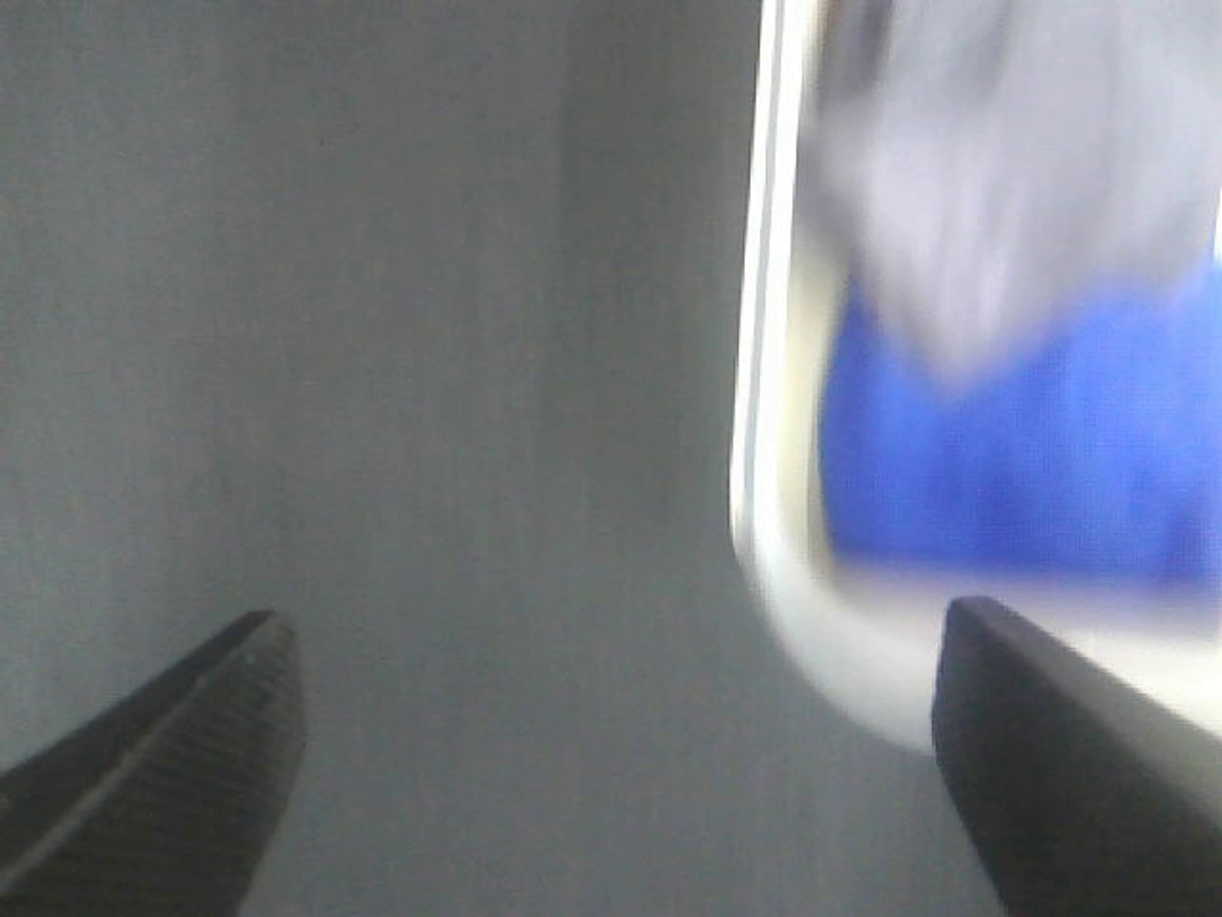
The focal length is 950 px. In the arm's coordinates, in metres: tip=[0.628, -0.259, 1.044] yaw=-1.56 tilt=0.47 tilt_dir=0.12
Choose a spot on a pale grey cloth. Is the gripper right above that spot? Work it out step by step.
Pale grey cloth: at (930, 119)
Where the gripper would land: (634, 568)
Offset right in the picture ≈ 0.119 m
Offset up in the picture ≈ 0.181 m
Picture right, in the arm's axes = (cos(yaw), sin(yaw)) = (cos(-1.56), sin(-1.56)) = (0.011, -1.000)
Picture up, in the arm's axes = (-sin(yaw), cos(yaw)) = (1.000, 0.011)
Move = offset right * picture right + offset up * picture up = 0.119 * (0.011, -1.000) + 0.181 * (1.000, 0.011) = (0.182, -0.117) m
New position = tip + move = (0.628, -0.259) + (0.182, -0.117) = (0.810, -0.376) m
Distance to move = sqrt(0.182^2 + (-0.117)^2) = 0.216 m
Lined up (within 0.02 m)? 0.216 >= 0.02, so no
